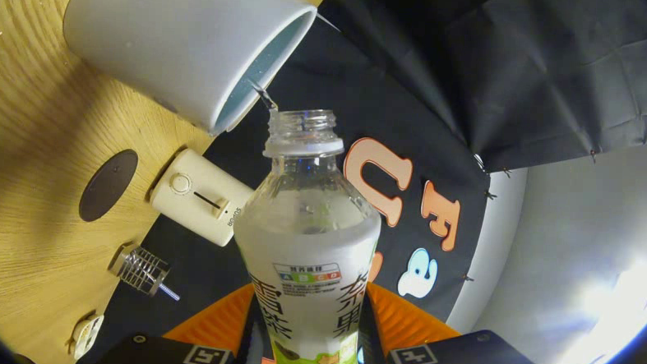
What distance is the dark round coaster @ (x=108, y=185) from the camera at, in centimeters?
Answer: Approx. 20.5 centimeters
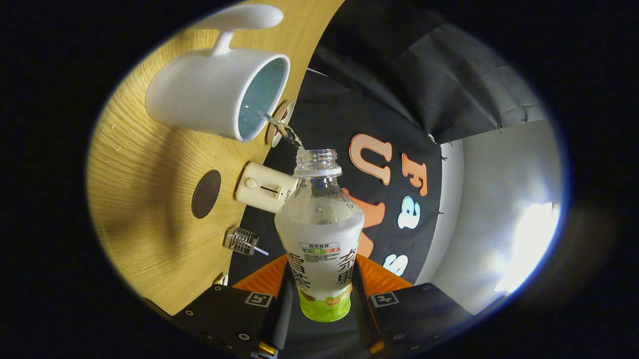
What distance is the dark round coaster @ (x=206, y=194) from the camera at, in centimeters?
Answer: Approx. 22.3 centimeters
